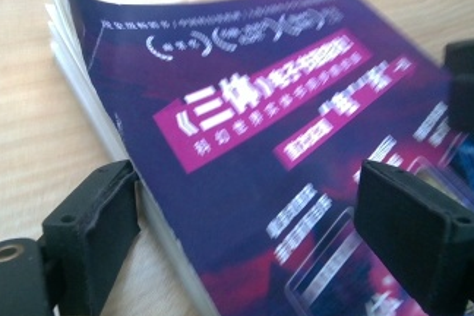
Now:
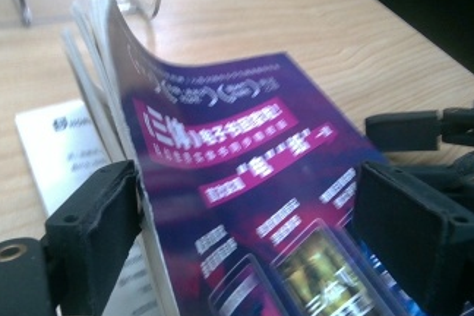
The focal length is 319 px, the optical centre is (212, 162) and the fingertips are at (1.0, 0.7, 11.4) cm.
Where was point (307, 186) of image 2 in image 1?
[399, 123]
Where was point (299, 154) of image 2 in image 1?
[381, 89]
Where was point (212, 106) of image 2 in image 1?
[277, 40]
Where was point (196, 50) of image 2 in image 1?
out of view
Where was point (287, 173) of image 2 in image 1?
[374, 109]
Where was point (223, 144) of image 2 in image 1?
[298, 82]
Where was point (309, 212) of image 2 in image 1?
[408, 151]
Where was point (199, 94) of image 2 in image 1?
[261, 28]
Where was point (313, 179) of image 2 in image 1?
[403, 115]
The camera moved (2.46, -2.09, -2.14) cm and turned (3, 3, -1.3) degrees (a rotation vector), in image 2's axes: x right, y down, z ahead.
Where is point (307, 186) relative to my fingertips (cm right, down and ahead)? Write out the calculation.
Same point in image 1: (399, 123)
Lens distortion: small
Corrected for the turn = (399, 123) rotated by (-3, -3, 1.3) degrees = (377, 145)
Shift in x = 377 - 307 = 70 px
Pixels from centre = 377 - 212 = 165 px
Depth = (focal length × move right - pixels from centre × move ahead) / shift = (319 × 2.46 - 165 × (-2.14)) / 70 = (784.74 - (-353.1)) / 70 = 1137.84 / 70 = 16.3 cm
Right of the camera = (x - centre x) × depth / focal length = (307 - 212) × 16.3 / 319 = 4.9 cm
Down from the camera = (y - centre y) × depth / focal length = (186 - 162) × 16.3 / 319 = 1.2 cm
Offset = (right, down, depth) - fingertips = (4.9, 1.2, 16.3) - (1.0, 0.7, 11.4) = (3.9, 0.5, 4.9) cm
Would the fingertips close on that exact spot? no
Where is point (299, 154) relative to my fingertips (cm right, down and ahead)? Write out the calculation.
Same point in image 1: (381, 89)
Lens distortion: small
Corrected for the turn = (381, 89) rotated by (-3, -3, 1.3) degrees = (360, 112)
Shift in x = 360 - 299 = 61 px
Pixels from centre = 360 - 212 = 148 px
Depth = (focal length × move right - pixels from centre × move ahead) / shift = (319 × 2.46 - 148 × (-2.14)) / 61 = (784.74 - (-316.72)) / 61 = 1101.46 / 61 = 18.1 cm
Right of the camera = (x - centre x) × depth / focal length = (299 - 212) × 18.1 / 319 = 4.9 cm
Down from the camera = (y - centre y) × depth / focal length = (154 - 162) × 18.1 / 319 = -0.5 cm
Offset = (right, down, depth) - fingertips = (4.9, -0.5, 18.1) - (1.0, 0.7, 11.4) = (3.9, -1.2, 6.7) cm
Would the fingertips close on that exact spot? no
